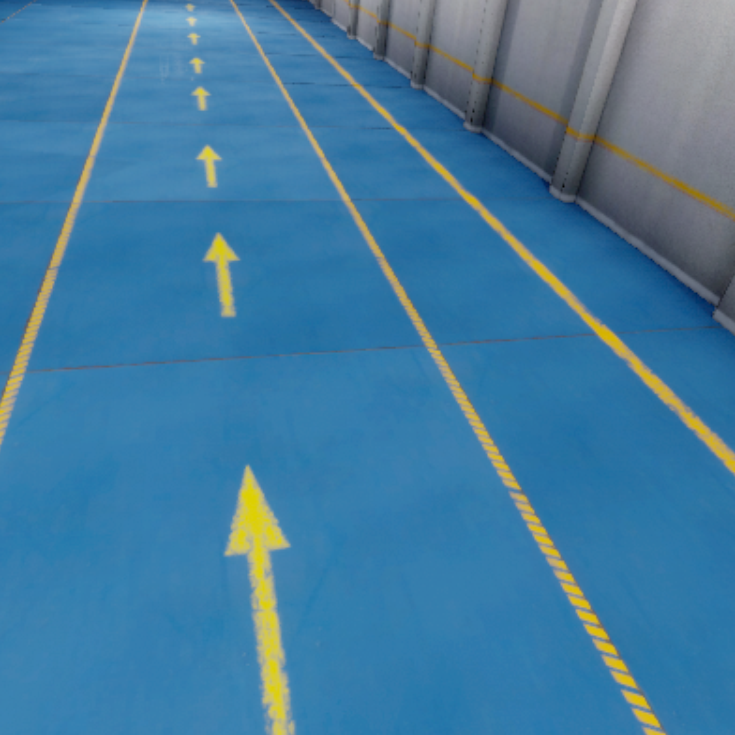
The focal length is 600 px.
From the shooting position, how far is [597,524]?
450 cm

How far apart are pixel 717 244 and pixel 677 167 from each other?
1.24m

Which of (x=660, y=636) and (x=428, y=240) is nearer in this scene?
(x=660, y=636)

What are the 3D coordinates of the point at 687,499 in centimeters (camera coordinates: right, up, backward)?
(251, -105, -480)

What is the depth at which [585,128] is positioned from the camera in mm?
9430

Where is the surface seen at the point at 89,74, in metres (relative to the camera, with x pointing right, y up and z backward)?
(-6.78, 7.11, -14.44)

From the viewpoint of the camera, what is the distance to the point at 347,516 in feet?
14.2

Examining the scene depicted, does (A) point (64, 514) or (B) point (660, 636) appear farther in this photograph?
(A) point (64, 514)

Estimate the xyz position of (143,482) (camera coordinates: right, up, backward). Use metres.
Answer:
(-1.66, -0.85, -4.37)

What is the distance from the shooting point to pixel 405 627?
12.0 ft

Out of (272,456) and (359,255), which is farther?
(359,255)

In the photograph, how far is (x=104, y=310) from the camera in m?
6.18

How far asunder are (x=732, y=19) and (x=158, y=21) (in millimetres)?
20861

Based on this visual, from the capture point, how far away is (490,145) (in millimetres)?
12470

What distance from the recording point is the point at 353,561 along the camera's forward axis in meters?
4.01

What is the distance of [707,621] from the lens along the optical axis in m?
3.93

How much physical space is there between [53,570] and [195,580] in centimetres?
90

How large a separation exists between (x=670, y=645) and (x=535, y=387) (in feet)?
8.46

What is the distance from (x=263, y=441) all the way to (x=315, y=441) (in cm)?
43

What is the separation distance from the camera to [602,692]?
347 cm

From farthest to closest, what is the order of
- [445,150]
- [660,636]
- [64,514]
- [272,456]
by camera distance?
[445,150] > [272,456] > [64,514] > [660,636]

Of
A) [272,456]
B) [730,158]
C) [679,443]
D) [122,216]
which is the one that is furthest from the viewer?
[122,216]

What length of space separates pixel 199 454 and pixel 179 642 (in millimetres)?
1536
